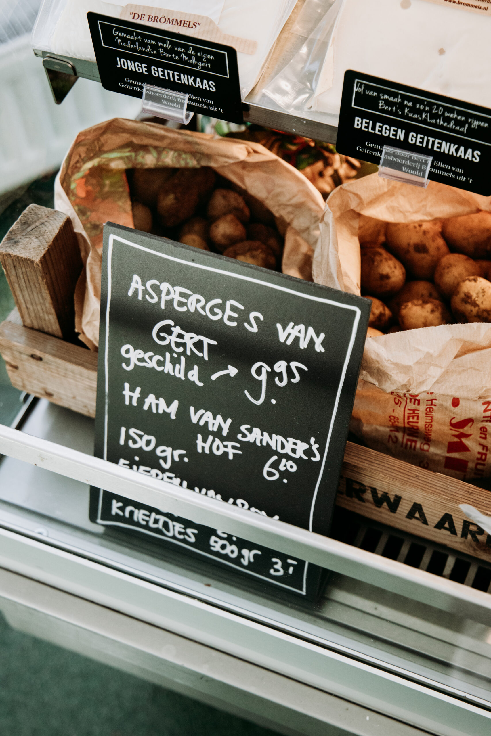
Is the black chalkboard sign at 224,388 less than 170 centimeters from the camera?
a) Yes
b) No
Answer:
a
How long would a straight line from the black chalkboard sign at 224,388 to the potato at 417,246 be?
a) 6.1 centimeters
b) 13.1 centimeters
c) 28.3 centimeters
d) 2.8 centimeters
Answer:
c
Does the potato at 417,246 lie beyond 200 centimeters of the camera?
a) Yes
b) No
Answer:
b
Give me the depth of the brown paper bag at 171,149.
a) 46.6 centimeters
b) 142.4 centimeters
c) 248.8 centimeters
d) 81.5 centimeters
Answer:
d
